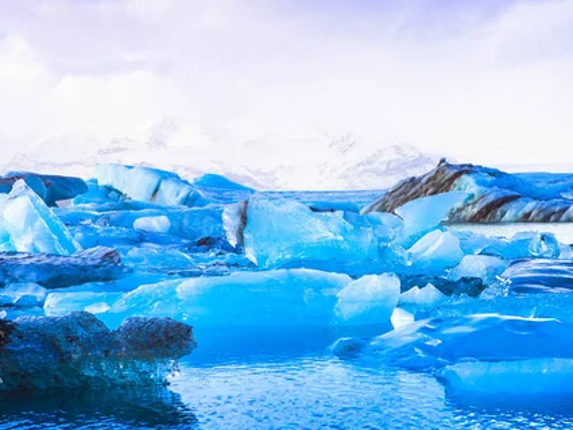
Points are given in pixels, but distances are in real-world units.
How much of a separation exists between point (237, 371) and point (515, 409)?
136cm

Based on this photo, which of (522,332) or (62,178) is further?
(62,178)

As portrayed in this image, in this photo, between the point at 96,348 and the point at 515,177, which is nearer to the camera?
the point at 96,348

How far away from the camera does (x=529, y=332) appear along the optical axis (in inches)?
164

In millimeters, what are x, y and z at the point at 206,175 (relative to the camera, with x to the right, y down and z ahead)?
(-3062, -1504, 32240)

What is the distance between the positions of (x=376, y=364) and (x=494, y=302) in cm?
180

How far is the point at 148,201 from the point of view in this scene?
23.3 m

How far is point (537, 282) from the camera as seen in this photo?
729 centimetres

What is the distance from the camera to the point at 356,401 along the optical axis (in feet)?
11.1

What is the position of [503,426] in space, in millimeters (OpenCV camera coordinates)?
(759, 741, 2982)

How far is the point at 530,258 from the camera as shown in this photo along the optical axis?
9110mm

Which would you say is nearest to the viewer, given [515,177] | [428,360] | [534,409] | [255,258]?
[534,409]

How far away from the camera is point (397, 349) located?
4328 mm

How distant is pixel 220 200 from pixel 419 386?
27680mm

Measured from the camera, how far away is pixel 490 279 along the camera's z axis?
7984 mm

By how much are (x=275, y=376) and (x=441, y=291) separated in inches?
132

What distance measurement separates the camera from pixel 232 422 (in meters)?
3.04

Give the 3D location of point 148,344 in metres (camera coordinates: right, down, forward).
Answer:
(-0.60, 0.56, 3.62)

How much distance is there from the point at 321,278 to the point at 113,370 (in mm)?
2912

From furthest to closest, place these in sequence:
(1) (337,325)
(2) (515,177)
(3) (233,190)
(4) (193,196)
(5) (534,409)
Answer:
(3) (233,190) → (2) (515,177) → (4) (193,196) → (1) (337,325) → (5) (534,409)

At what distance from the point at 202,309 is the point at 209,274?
3501 millimetres

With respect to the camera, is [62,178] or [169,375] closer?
[169,375]

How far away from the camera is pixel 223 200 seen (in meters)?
31.1
